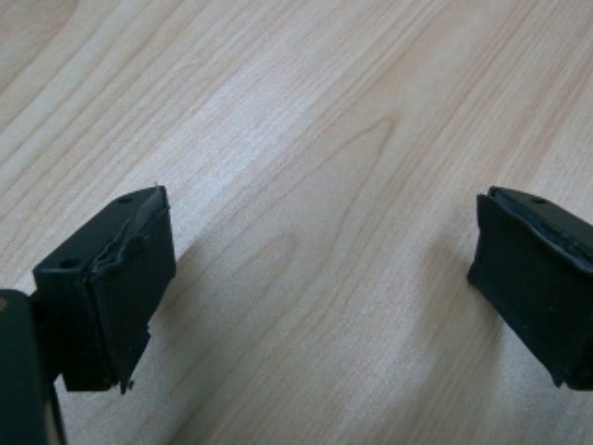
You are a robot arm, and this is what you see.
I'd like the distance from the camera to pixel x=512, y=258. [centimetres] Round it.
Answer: 8
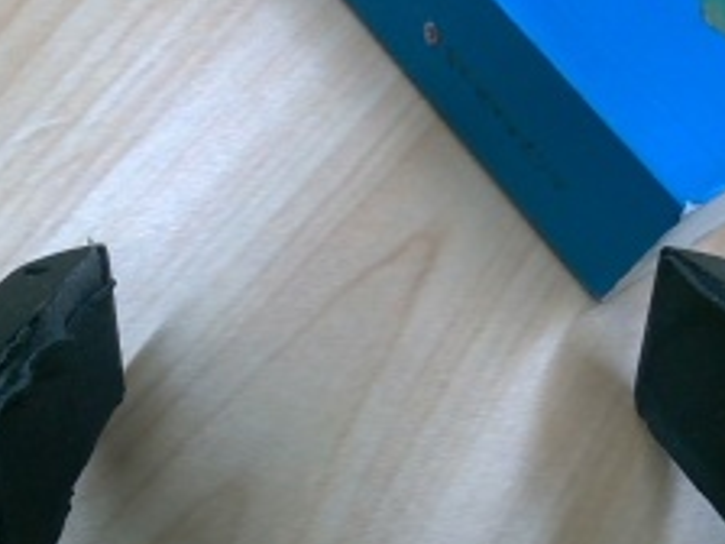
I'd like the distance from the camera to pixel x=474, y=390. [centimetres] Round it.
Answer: 10
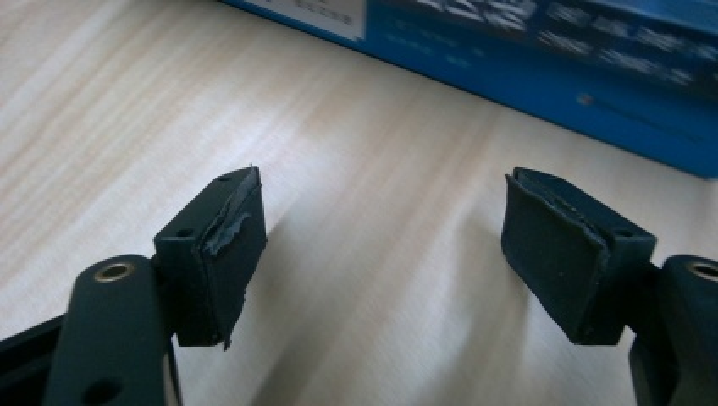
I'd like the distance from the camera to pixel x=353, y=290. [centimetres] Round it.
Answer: 10
